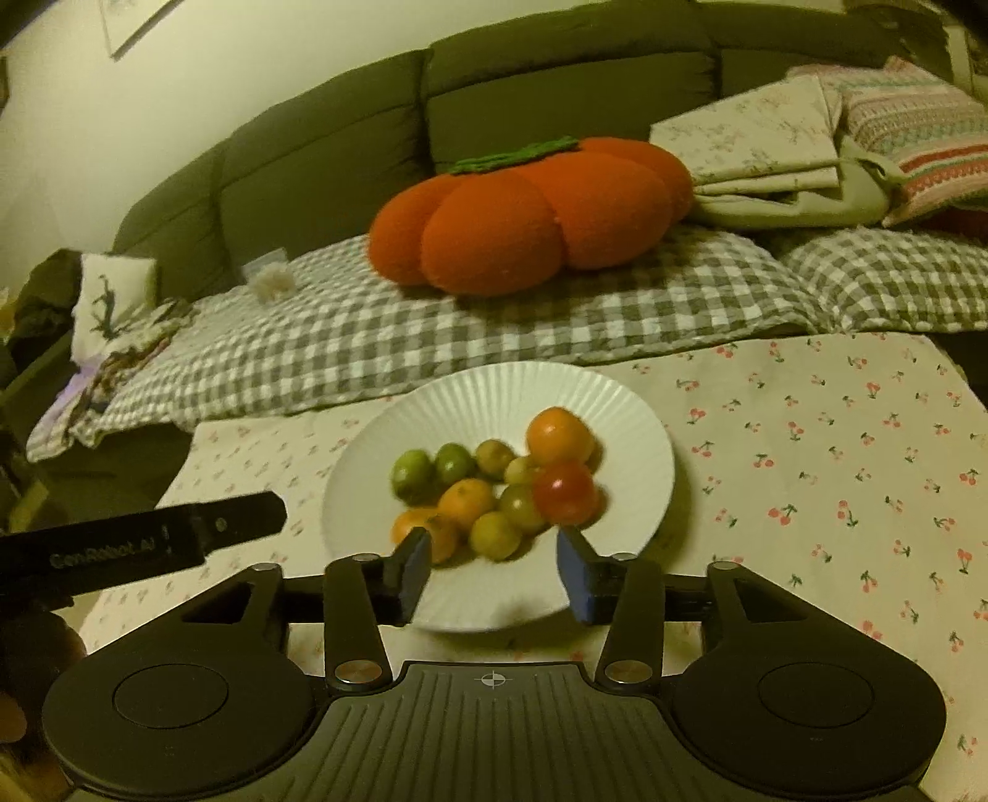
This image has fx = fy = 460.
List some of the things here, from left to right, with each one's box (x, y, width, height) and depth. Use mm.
green sofa: [0, 0, 907, 521], 836 mm
white plate: [323, 362, 351, 270], 337 mm
orange fruit: [390, 507, 70, 58], 238 mm
green fruit: [390, 449, 45, 56], 278 mm
green fruit: [435, 443, 42, 43], 287 mm
orange fruit: [438, 478, 58, 55], 260 mm
green fruit: [469, 511, 53, 50], 241 mm
green fruit: [475, 439, 41, 43], 293 mm
green fruit: [498, 485, 49, 50], 259 mm
green fruit: [504, 456, 32, 29], 278 mm
orange fruit: [526, 407, 70, 59], 262 mm
red tomato: [532, 461, 67, 65], 234 mm
folded floral fabric: [650, 75, 188, 112], 406 mm

